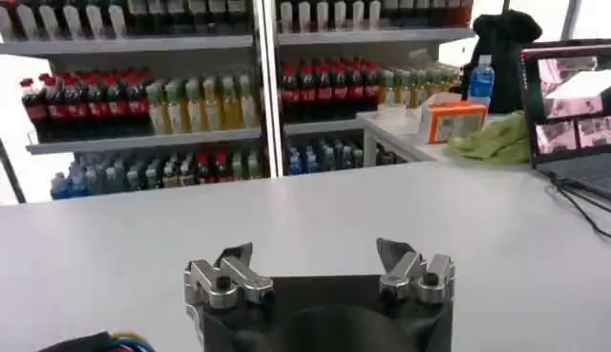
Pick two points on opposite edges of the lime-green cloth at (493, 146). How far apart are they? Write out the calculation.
True size ~ 8.9 cm
Edges: (485, 126), (500, 162)
Size in the image = sqrt((500 - 485)**2 + (162 - 126)**2) = 39 px
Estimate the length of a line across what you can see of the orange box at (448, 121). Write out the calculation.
True size ~ 15.5 cm
Edges: (421, 124), (483, 119)
Size in the image = sqrt((483 - 421)**2 + (124 - 119)**2) = 62 px
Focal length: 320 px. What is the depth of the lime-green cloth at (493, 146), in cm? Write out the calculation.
Depth = focal length * true size / size in the image = 320 * 8.9 / 39 = 73.0 cm
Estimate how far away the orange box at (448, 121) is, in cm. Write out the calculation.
Depth = focal length * true size / size in the image = 320 * 15.5 / 62 = 80.0 cm
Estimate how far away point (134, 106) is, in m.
1.230
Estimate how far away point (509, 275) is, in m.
0.345
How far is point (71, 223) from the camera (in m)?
0.484
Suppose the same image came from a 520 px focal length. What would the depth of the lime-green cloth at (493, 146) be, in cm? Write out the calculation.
Depth = focal length * true size / size in the image = 520 * 8.9 / 39 = 118.7 cm
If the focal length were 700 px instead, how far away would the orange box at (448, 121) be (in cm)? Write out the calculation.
Depth = focal length * true size / size in the image = 700 * 15.5 / 62 = 175.0 cm
